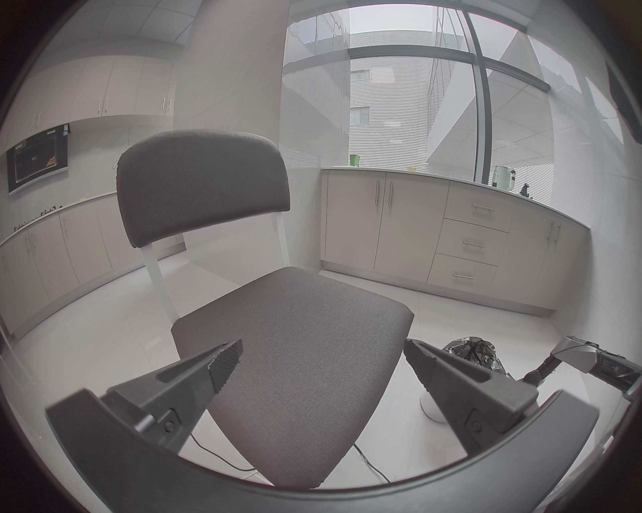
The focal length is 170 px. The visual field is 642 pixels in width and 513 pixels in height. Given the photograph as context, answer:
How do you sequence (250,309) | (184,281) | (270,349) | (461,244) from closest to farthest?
(270,349) < (250,309) < (461,244) < (184,281)

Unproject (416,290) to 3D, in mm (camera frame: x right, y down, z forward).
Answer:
(710, 249, 1169)

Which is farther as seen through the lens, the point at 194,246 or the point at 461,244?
the point at 194,246

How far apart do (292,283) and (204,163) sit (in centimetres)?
32.8

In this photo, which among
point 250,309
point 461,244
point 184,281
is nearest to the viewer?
point 250,309

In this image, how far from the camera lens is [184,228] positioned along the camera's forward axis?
275 millimetres

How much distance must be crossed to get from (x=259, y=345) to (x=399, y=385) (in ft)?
2.07

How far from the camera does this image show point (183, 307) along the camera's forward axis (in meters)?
0.93

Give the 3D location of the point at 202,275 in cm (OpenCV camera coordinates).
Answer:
(-100.1, 15.8, 128.8)

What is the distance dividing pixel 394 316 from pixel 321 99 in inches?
47.14

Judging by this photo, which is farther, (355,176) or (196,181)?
(355,176)

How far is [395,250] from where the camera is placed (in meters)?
1.08

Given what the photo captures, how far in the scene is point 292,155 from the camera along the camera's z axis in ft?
2.51

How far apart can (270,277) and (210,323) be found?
8.10 inches

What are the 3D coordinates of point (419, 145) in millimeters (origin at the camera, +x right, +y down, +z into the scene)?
(879, -1000, 1251)

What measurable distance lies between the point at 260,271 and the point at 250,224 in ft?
0.92

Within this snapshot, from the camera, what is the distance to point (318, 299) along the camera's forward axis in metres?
0.37

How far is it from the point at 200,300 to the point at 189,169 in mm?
1055

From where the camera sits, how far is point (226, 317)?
0.30 metres

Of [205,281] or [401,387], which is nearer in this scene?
[401,387]

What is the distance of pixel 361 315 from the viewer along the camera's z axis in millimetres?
322

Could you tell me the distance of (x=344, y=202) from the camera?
3.646 feet

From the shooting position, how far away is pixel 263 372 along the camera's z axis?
0.680 ft
